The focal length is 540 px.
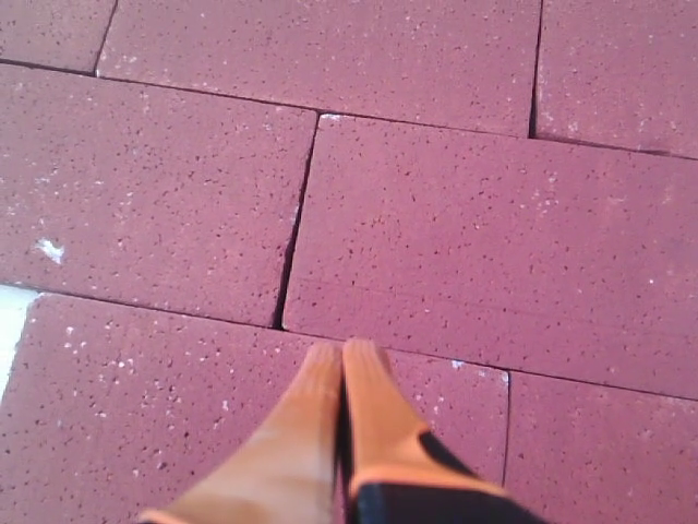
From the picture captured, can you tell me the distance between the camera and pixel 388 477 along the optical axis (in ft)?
0.22

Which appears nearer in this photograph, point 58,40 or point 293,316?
point 293,316

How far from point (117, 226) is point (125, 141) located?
47 mm

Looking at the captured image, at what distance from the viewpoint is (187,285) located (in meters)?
0.27

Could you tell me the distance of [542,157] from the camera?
281 mm

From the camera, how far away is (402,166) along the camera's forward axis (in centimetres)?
28.2

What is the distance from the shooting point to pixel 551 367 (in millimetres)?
256

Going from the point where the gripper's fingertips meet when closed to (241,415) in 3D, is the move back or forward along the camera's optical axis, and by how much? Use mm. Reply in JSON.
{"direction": "forward", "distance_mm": 134}

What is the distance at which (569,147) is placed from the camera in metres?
0.28

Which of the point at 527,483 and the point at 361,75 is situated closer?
the point at 527,483

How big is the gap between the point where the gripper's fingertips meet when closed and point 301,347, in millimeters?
143

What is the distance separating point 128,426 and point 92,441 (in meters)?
0.02

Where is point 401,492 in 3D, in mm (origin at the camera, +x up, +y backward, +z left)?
(-30, -65, -7)

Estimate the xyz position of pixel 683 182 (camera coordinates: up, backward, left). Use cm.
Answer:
(2.9, -27.5, -17.0)

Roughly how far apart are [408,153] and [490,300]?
8.7cm

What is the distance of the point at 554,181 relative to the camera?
278 millimetres

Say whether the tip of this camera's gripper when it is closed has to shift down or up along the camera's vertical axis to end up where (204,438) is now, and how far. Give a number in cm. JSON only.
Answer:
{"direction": "down", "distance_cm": 6.1}

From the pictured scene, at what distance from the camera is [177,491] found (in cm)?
24.8

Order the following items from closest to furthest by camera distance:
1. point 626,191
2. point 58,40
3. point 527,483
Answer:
point 527,483, point 626,191, point 58,40

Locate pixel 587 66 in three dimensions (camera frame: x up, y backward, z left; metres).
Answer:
(0.094, -0.293, -0.130)

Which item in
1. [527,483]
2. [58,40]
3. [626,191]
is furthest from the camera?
[58,40]

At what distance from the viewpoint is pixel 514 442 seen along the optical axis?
248 mm

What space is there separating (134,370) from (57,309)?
51 millimetres

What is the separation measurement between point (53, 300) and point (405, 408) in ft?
0.79

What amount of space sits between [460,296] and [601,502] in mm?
108

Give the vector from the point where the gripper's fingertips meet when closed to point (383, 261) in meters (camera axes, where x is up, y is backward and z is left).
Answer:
(0.021, -0.150, -0.019)
